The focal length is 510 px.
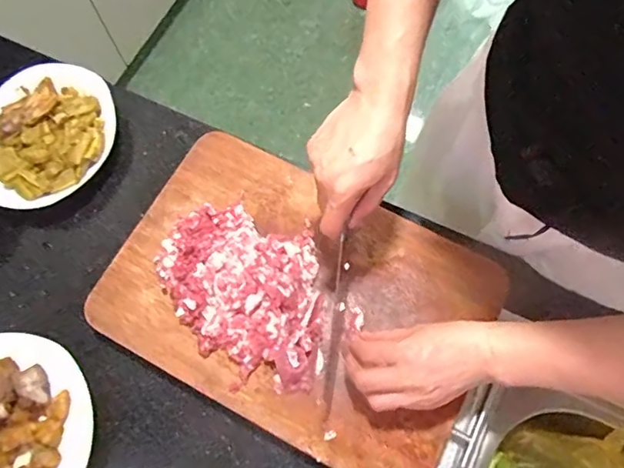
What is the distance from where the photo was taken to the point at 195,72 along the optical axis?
1.573m

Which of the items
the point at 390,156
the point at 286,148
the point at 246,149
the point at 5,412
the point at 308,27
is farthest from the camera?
the point at 308,27

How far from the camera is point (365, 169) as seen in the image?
16.96 inches

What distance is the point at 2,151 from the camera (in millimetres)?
603

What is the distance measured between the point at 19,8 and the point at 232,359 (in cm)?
105.2

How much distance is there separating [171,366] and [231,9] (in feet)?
4.699

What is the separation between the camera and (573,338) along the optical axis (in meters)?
0.405

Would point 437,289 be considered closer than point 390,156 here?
No

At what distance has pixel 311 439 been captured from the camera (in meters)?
0.490

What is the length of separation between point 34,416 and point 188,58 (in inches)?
51.84

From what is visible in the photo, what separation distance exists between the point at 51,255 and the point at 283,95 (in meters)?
1.080

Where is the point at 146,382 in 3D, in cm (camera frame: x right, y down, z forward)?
(-17.6, 15.8, 54.0)

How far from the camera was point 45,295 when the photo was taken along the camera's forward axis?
58.3cm

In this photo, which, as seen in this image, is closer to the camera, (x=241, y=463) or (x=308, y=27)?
(x=241, y=463)

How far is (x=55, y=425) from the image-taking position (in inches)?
19.71

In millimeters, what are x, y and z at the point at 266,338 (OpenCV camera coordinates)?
(-45, 104, 503)

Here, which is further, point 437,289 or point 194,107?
point 194,107

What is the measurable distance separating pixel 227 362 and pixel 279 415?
7.5 cm

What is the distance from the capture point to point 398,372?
445 millimetres

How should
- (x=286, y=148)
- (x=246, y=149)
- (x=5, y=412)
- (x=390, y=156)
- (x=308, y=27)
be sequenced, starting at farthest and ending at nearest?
(x=308, y=27)
(x=286, y=148)
(x=246, y=149)
(x=5, y=412)
(x=390, y=156)

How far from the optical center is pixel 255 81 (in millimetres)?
1577

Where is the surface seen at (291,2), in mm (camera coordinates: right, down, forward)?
(-67, -750, 1644)

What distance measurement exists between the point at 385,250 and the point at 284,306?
0.437 feet
